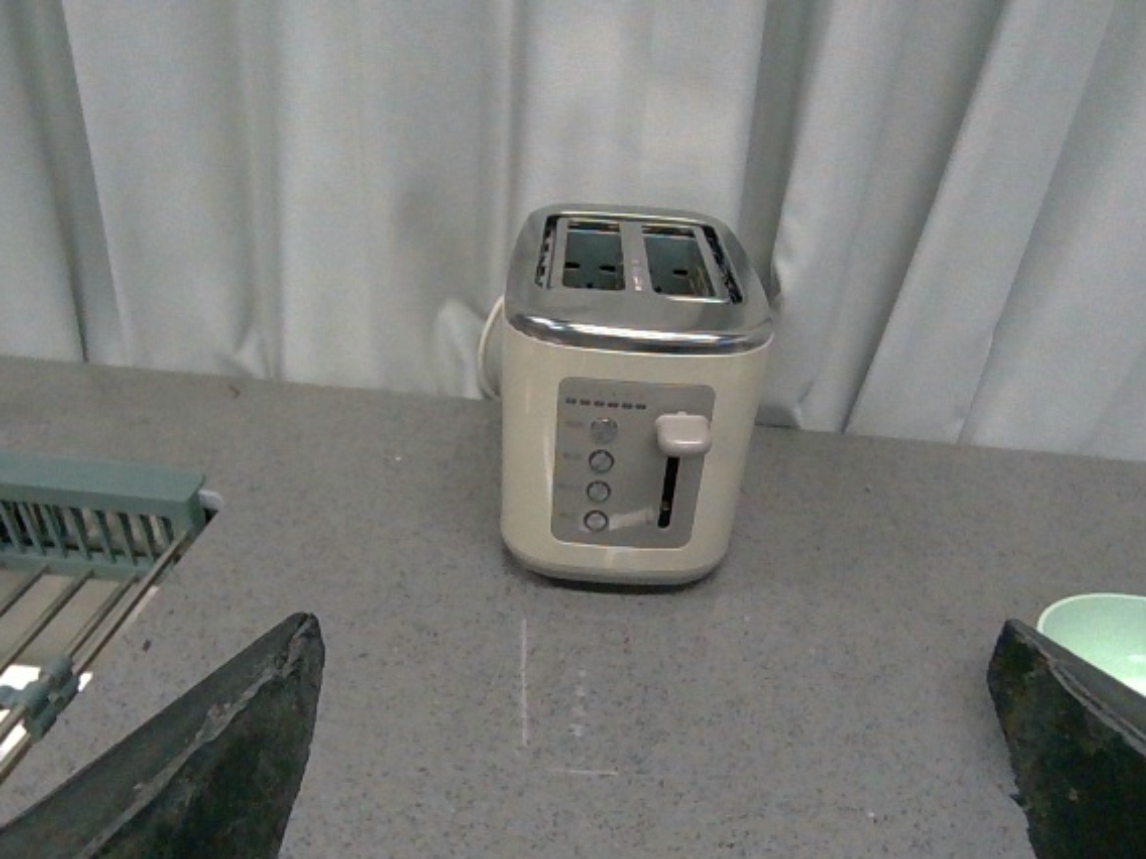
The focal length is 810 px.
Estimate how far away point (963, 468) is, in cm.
69.1
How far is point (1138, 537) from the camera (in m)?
0.619
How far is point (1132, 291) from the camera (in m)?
0.622
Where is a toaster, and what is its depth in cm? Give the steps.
Pixel: (636, 307)
Endpoints: (501, 392), (759, 398)
Size in the image = √((759 − 501)² + (398 − 392)²) = 258 px
Physical size ≈ 14.4 cm
Distance = focal length × physical size / size in the image = 810 × 14.4 / 258 = 45.2 cm
